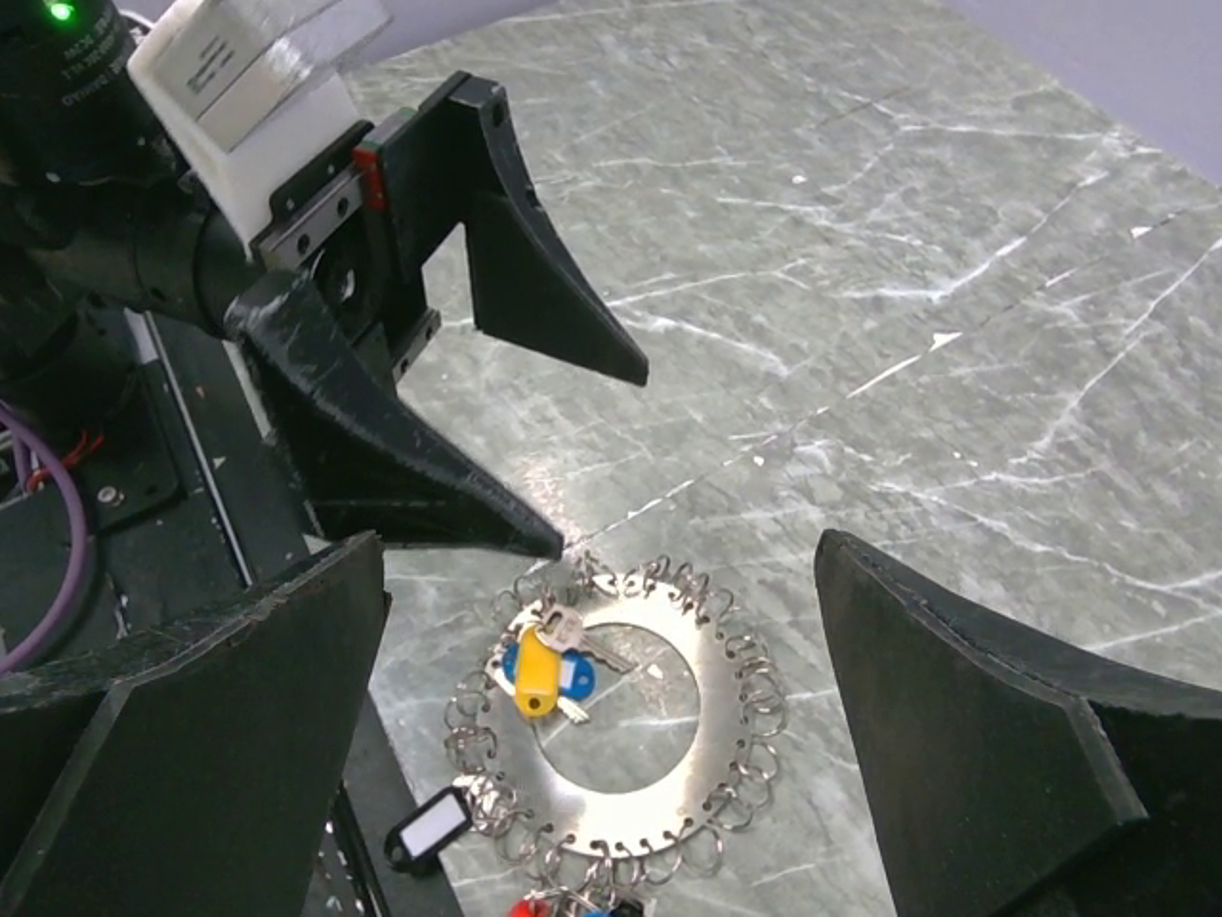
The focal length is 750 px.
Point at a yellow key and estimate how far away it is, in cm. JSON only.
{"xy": [537, 686], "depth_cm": 37.6}
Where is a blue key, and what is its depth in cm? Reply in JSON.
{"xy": [575, 667], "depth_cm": 39.1}
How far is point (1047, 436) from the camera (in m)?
0.46
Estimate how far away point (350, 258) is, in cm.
24.1
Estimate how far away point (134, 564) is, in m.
0.42
